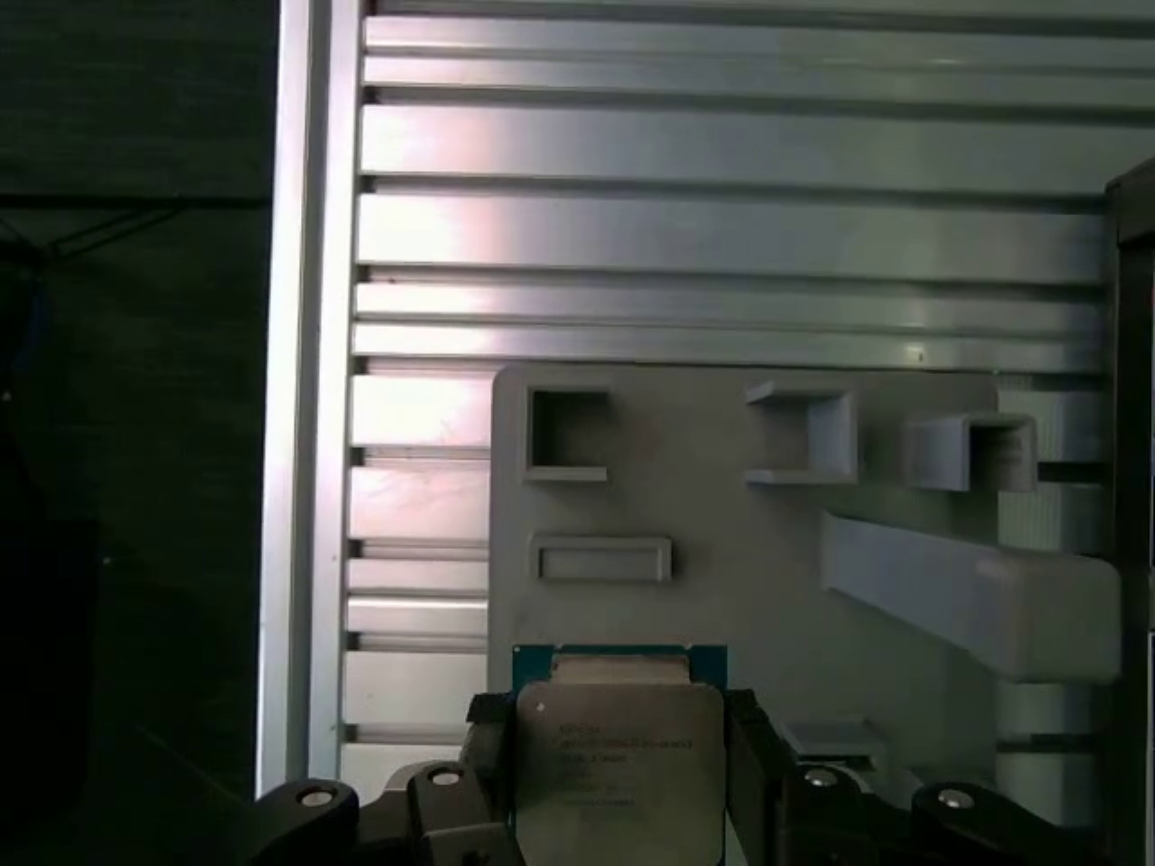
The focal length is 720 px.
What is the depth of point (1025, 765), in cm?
30.8
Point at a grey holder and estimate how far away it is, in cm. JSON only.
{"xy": [1033, 614], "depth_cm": 16.3}
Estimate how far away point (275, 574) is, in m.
0.306
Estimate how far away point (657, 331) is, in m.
0.311
